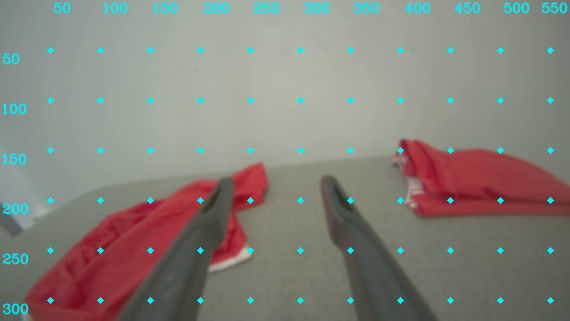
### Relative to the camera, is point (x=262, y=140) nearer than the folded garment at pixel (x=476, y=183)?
no

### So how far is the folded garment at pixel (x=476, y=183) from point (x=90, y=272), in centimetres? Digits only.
47.6

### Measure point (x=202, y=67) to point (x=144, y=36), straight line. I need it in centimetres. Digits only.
18.2

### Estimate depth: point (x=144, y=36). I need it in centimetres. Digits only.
59.3

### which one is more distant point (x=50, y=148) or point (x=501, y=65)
point (x=50, y=148)

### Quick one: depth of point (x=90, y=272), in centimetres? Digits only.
22.7

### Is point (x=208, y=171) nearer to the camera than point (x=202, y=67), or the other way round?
point (x=202, y=67)

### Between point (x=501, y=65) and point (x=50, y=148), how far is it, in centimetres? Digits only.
149.5

